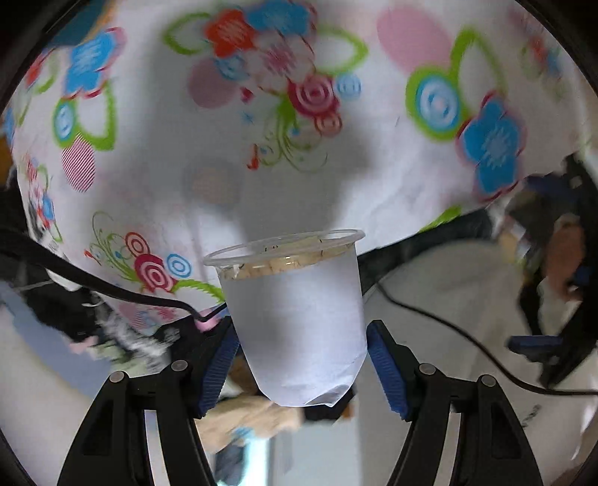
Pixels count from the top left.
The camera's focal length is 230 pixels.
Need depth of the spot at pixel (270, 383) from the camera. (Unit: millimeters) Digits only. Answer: 88
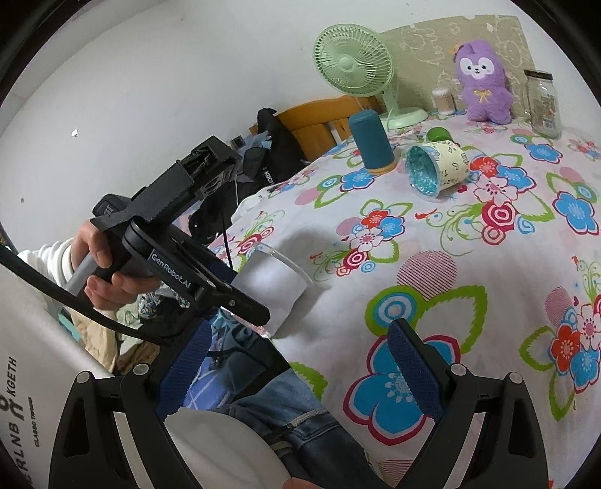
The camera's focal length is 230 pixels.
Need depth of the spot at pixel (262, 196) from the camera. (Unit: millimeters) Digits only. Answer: 723
